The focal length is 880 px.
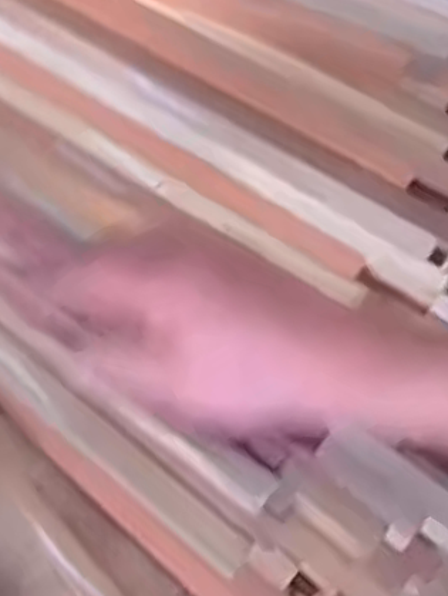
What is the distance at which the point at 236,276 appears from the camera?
39.7 cm

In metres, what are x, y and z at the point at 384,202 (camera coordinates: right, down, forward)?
(0.107, -0.064, 0.593)

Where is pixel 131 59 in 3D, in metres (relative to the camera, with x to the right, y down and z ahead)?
(-0.068, -0.175, 0.631)

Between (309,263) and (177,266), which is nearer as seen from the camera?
(177,266)

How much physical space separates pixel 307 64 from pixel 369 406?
338 mm

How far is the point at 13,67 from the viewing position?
0.619m

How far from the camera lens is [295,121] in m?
0.619

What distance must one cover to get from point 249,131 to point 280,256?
102 millimetres

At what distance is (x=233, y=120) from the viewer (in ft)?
2.022

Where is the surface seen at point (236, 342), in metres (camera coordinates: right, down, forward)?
(0.005, 0.018, 0.382)

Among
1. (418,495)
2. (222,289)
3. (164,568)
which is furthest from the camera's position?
(164,568)

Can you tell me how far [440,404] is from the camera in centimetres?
37.7

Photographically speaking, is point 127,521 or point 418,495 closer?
point 418,495

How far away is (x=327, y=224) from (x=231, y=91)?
12.4 cm

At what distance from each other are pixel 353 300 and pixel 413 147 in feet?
0.455

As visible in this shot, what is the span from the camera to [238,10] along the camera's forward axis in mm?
643

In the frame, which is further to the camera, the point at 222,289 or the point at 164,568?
the point at 164,568

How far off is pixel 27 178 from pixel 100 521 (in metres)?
0.249

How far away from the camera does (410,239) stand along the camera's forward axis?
23.00 inches

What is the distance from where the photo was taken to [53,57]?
2.057 ft

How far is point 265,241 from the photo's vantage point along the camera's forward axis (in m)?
0.575

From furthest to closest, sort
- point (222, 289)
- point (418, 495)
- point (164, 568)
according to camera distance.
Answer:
point (164, 568), point (418, 495), point (222, 289)

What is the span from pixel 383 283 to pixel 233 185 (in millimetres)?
118
